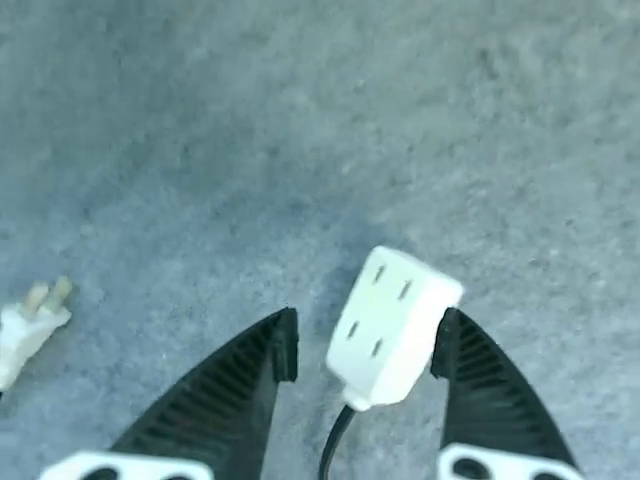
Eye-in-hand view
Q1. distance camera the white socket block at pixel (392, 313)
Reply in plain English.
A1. The camera is separated from the white socket block at pixel (392, 313) by 14.9 centimetres.

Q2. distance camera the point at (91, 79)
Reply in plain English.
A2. The camera is separated from the point at (91, 79) by 18.7 centimetres.

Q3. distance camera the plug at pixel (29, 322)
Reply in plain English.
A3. The camera is separated from the plug at pixel (29, 322) by 18.8 centimetres.

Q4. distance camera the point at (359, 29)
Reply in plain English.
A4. The camera is separated from the point at (359, 29) by 17.4 centimetres.

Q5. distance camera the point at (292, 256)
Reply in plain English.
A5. The camera is separated from the point at (292, 256) by 18.0 centimetres.

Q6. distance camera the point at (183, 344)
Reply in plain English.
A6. The camera is separated from the point at (183, 344) by 18.6 centimetres.

